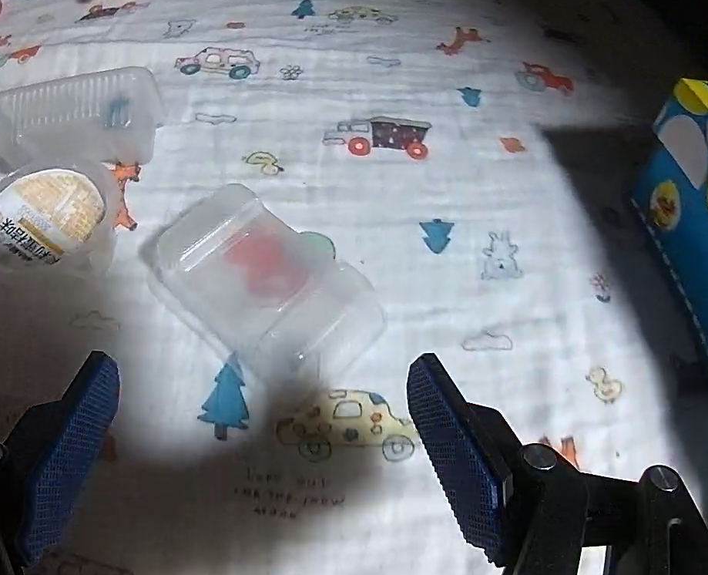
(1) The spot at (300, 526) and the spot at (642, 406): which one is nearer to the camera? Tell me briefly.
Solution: The spot at (300, 526) is closer to the camera.
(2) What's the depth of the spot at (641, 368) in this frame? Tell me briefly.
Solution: Approximately 184 millimeters.
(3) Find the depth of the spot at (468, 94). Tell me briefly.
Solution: Depth: 268 millimeters.
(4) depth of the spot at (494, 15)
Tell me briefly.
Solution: 333 millimeters, roughly.
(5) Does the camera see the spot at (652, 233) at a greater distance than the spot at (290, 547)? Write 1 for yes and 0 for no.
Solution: 1
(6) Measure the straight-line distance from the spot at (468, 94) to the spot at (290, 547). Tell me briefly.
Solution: Roughly 255 millimeters in a straight line.
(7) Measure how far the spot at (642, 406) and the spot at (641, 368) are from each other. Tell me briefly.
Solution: 18 millimeters
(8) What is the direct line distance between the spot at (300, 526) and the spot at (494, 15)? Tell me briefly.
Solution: About 378 millimeters, straight-line.
